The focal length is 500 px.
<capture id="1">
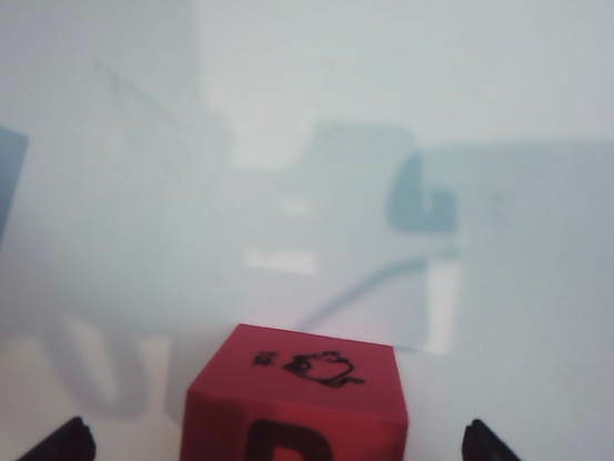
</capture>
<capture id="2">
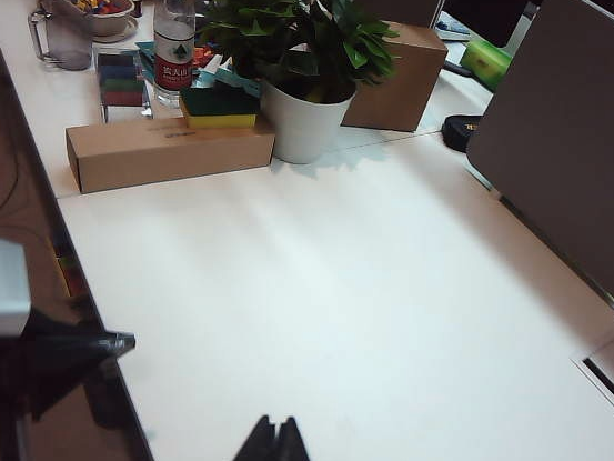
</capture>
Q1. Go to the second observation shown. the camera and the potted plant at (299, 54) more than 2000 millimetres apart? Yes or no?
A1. No

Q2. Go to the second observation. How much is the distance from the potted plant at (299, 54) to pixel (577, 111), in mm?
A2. About 410 millimetres.

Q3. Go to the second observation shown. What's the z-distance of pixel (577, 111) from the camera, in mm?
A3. The camera is 724 millimetres from pixel (577, 111).

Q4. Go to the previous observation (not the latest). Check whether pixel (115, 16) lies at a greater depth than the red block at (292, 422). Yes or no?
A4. Yes

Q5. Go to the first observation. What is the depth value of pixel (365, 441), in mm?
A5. Depth: 105 millimetres.

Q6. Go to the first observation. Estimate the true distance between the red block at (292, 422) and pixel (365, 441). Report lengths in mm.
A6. It comes to 16 millimetres.

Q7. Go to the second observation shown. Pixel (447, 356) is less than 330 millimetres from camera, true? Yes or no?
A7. No

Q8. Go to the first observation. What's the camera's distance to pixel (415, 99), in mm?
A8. About 145 millimetres from the camera.

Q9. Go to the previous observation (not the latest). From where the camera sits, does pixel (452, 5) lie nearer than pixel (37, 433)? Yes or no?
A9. Yes

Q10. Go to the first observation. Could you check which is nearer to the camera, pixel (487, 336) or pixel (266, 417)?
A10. Pixel (266, 417) is nearer the lens.

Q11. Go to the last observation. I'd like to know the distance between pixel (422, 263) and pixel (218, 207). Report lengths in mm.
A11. Around 316 millimetres.

